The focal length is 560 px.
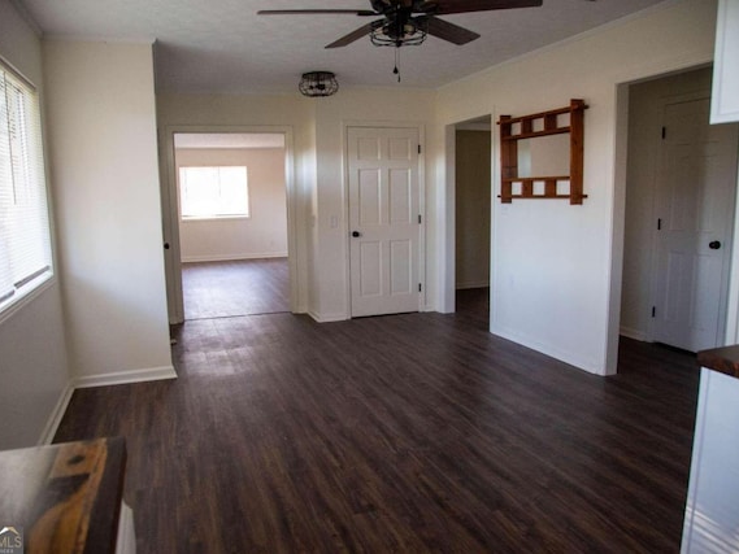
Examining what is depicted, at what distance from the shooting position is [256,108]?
232 inches

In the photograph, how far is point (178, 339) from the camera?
5274mm

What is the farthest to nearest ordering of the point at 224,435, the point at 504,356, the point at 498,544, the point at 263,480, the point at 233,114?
the point at 233,114
the point at 504,356
the point at 224,435
the point at 263,480
the point at 498,544

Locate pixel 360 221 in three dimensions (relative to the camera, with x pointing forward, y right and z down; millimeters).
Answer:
(5945, -98, -590)

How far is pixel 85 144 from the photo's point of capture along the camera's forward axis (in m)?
3.72

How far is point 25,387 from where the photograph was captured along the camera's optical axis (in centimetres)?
265

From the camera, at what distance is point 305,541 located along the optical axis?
2149 millimetres

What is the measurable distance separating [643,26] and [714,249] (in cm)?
184

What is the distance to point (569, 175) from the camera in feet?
13.6

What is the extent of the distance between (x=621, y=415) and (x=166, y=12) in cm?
353

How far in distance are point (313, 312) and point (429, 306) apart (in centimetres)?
128

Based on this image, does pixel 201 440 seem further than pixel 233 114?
No

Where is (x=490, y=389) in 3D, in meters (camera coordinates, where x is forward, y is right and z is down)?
(3.78, 0.81, 0.75)

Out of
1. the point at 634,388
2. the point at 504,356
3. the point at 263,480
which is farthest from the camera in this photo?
the point at 504,356

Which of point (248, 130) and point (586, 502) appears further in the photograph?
point (248, 130)

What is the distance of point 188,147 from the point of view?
1093 centimetres

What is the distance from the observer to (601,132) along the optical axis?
390cm

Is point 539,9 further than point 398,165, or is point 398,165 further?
point 398,165

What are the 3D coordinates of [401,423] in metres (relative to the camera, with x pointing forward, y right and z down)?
(3.24, 0.19, 0.84)

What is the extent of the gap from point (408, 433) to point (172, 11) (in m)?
2.76

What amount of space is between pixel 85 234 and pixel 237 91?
255 centimetres

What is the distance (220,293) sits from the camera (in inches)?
301

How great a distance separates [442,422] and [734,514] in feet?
5.62
